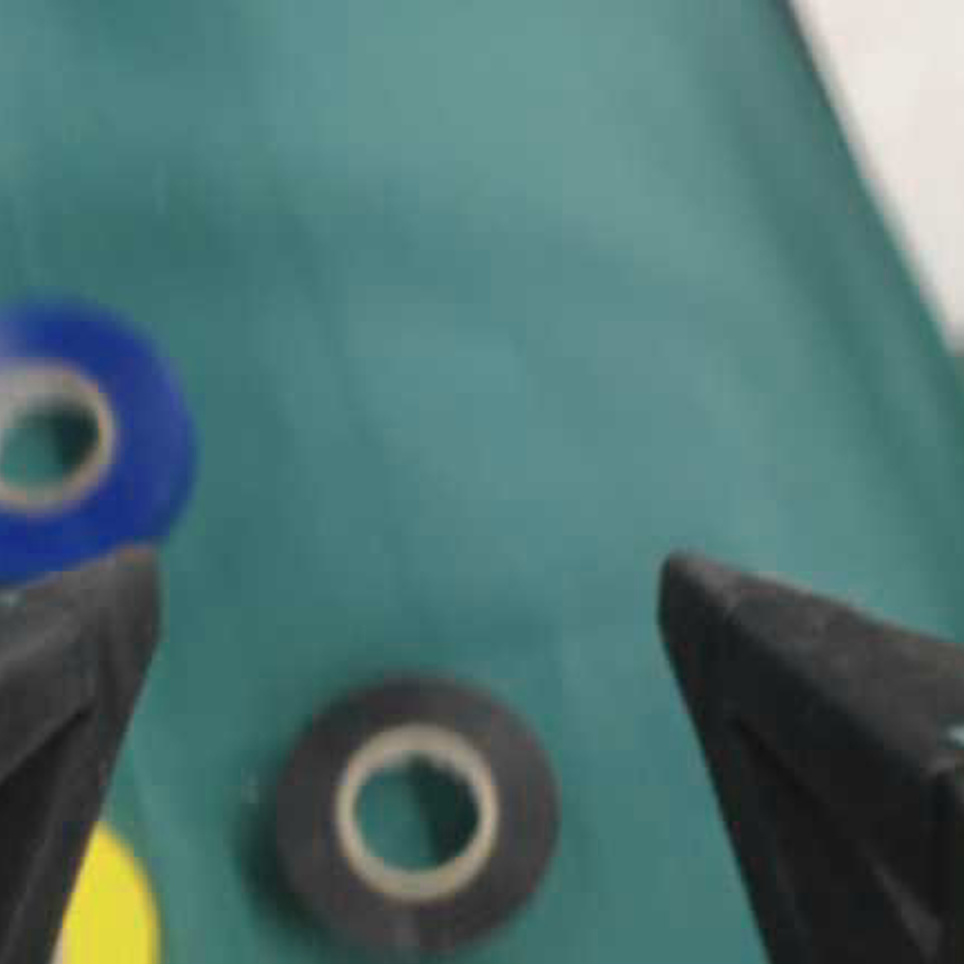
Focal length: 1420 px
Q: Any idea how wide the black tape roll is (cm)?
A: ~6.6 cm
